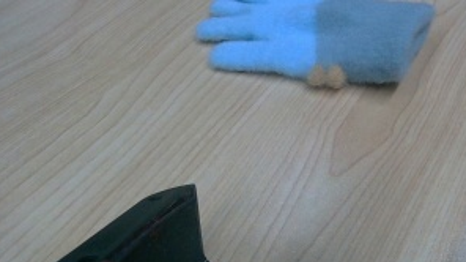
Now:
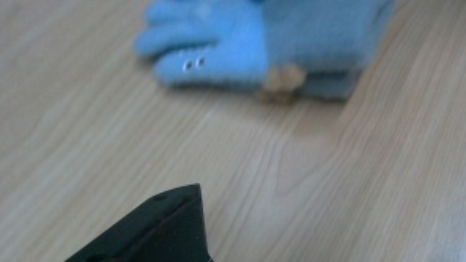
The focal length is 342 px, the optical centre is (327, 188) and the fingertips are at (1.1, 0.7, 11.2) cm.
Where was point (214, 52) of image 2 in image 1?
[267, 47]
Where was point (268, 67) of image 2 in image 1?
[315, 66]
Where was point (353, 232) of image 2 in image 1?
[410, 214]
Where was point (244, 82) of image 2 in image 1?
[292, 75]
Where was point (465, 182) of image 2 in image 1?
out of view
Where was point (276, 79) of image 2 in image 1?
[321, 77]
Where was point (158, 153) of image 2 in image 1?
[212, 132]
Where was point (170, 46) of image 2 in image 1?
[226, 38]
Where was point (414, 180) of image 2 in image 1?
out of view
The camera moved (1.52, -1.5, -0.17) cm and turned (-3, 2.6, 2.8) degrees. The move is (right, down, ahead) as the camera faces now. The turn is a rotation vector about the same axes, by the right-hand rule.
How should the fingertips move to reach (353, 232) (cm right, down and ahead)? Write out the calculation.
In image 1: (410, 214)
Lens distortion: small
With the camera's turn undone = (410, 214) rotated by (3, -2.6, -2.8) degrees = (394, 192)
Shift in x = 394 - 353 = 41 px
Pixels from centre = 394 - 327 = 67 px
Depth = (focal length * move right - pixels from centre * move ahead) / shift = (342 * 1.52 - 67 * (-0.17)) / 41 = (519.84 - (-11.39)) / 41 = 531.23 / 41 = 13.0 cm
Right of the camera = (x - centre x) * depth / focal length = (353 - 327) * 13.0 / 342 = 1.0 cm
Down from the camera = (y - centre y) * depth / focal length = (232 - 188) * 13.0 / 342 = 1.7 cm
From the fingertips = (right, down, depth) - fingertips = (1.0, 1.7, 13.0) - (1.1, 0.7, 11.2) = (-0.1, 1.0, 1.8) cm
Would the fingertips close on that exact spot? maybe
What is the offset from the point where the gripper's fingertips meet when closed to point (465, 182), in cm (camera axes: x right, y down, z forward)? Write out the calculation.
In image 1: out of view, so can't triangulate
Depth: about 13.8 cm
Right of the camera = (x - centre x) * depth / focal length = (465 - 327) * 13.8 / 342 = 5.6 cm
Down from the camera = (y - centre y) * depth / focal length = (182 - 188) * 13.8 / 342 = -0.2 cm
From the fingertips = (right, down, depth) - fingertips = (5.6, -0.2, 13.8) - (1.1, 0.7, 11.2) = (4.5, -0.9, 2.6) cm
Would the fingertips close on that exact spot? no
